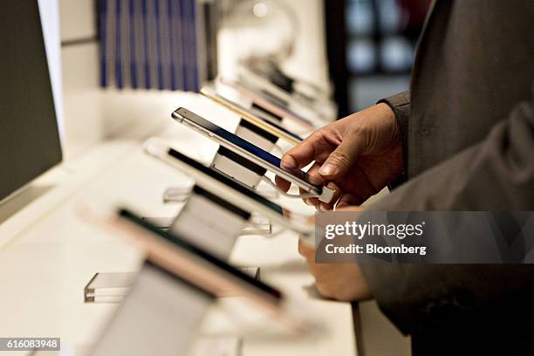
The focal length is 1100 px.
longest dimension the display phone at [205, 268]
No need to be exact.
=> 0.15 m
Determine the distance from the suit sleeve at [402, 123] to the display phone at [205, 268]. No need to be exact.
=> 0.41 m
